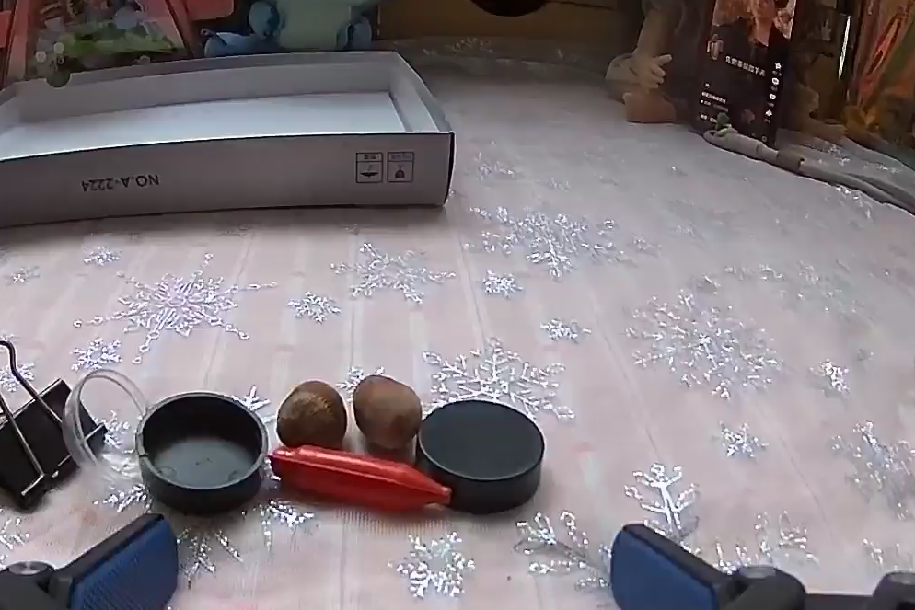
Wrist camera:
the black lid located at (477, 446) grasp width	31 millimeters
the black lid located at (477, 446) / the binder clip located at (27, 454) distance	119 millimeters
